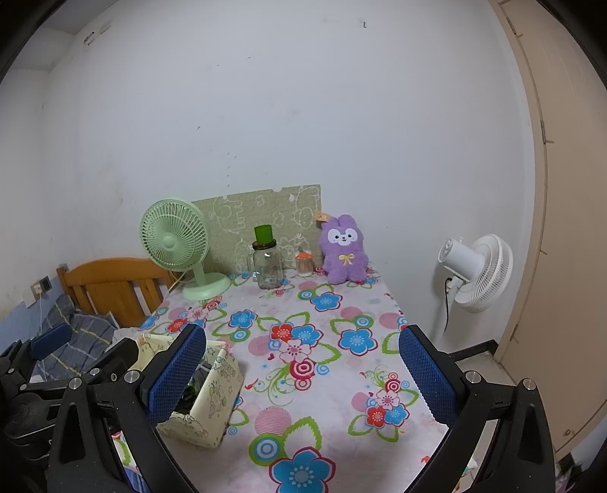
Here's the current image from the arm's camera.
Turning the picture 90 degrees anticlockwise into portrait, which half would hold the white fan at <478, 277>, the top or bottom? top
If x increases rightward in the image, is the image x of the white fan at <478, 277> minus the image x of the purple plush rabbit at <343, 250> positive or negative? positive
